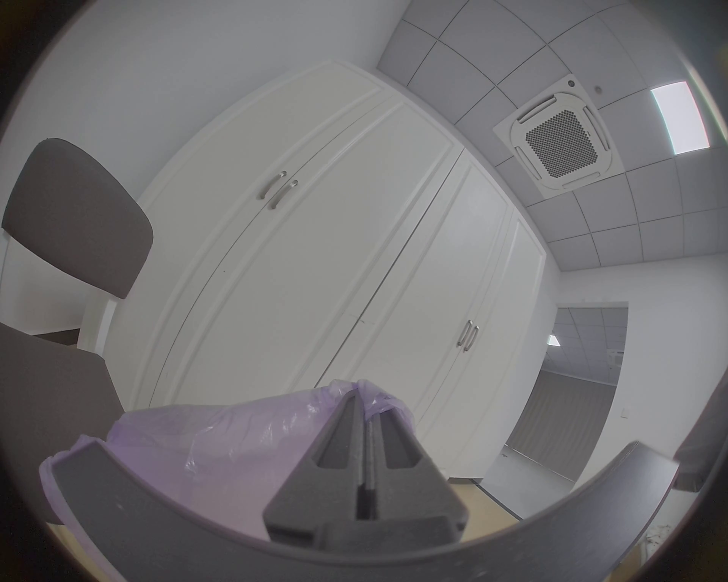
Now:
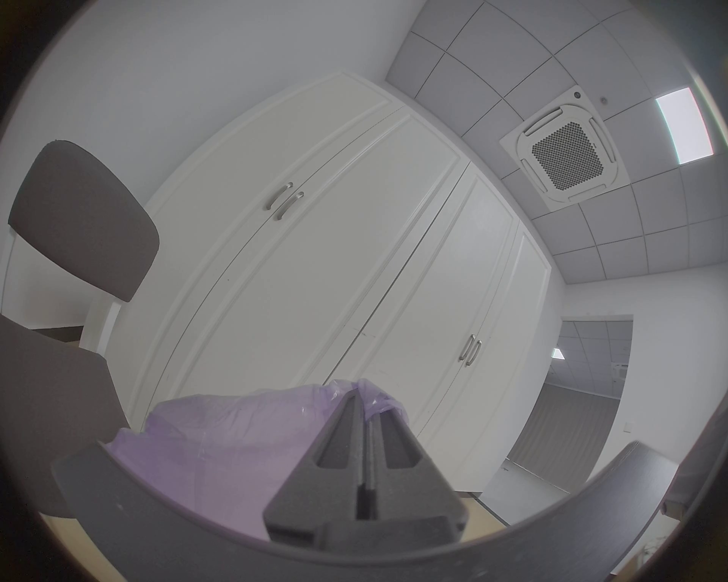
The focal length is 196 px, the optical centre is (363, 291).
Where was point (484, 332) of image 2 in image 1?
[480, 318]
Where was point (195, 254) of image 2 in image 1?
[189, 247]
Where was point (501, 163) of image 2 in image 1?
[495, 151]
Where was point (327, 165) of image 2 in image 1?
[320, 153]
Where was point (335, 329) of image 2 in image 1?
[333, 317]
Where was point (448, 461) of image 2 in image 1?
[449, 447]
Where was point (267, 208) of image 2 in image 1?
[261, 197]
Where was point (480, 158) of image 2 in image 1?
[474, 146]
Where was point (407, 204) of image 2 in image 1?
[402, 190]
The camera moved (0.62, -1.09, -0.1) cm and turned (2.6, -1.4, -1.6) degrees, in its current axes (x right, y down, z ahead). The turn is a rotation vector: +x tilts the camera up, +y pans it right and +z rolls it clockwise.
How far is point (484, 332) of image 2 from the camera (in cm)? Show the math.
Match in image 1: (480, 318)
Lens distortion: too large to triangulate
Depth by eye ≈ 68.2 cm
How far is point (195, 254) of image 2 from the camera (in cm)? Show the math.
Match in image 1: (189, 247)
Lens distortion: too large to triangulate
Depth by eye ≈ 43.2 cm
